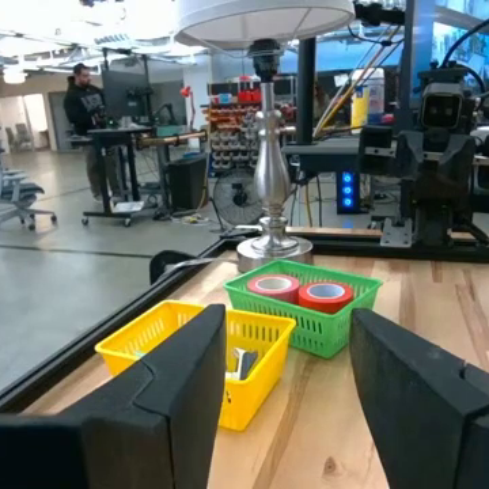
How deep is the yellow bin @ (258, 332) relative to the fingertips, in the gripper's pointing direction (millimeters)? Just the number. 297
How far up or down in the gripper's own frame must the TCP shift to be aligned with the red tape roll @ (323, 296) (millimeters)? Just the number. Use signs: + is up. -163
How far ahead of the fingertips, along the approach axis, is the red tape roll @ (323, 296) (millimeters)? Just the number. 353
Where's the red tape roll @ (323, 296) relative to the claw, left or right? right
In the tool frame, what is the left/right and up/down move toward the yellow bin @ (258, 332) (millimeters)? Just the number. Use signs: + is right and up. [-1, -175]
